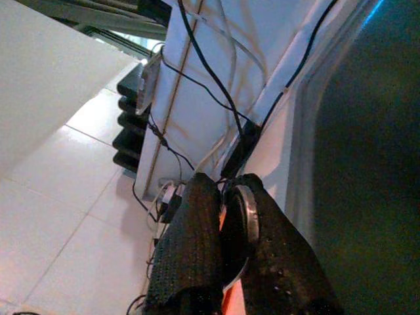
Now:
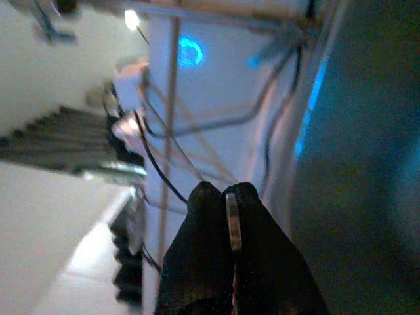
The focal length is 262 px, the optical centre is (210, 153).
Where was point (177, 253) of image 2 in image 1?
on the gripper
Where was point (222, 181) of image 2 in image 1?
[251, 58]
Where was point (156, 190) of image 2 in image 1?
[176, 50]
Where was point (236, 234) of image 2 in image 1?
on the gripper
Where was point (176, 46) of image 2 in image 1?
out of view
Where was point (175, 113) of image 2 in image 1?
out of view
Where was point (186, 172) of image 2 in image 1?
[215, 35]
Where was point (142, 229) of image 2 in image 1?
[151, 91]
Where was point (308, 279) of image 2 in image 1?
on the gripper
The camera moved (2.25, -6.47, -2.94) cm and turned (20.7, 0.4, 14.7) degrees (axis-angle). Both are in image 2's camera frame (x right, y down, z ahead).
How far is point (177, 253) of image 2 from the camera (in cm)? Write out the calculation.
Same point in image 1: it moves with the camera, so can't triangulate
Depth by eye ≈ 6.4 cm
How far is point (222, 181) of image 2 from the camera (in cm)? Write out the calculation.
Same point in image 1: (251, 58)
Lens distortion: small
Without the rotation = (251, 58) rotated by (-20.7, -0.4, -14.7) degrees = (234, 149)
Shift in y = 149 - 181 = -32 px
Pixels from centre = 149 - 153 = -4 px
Depth = (focal length * move down - pixels from centre * move ahead) / shift = (262 * (-6.47) - (-4) * (-2.94)) / (-32) = (-1695.14 - 11.76) / (-32) = -1706.9 / (-32) = 53.3 cm
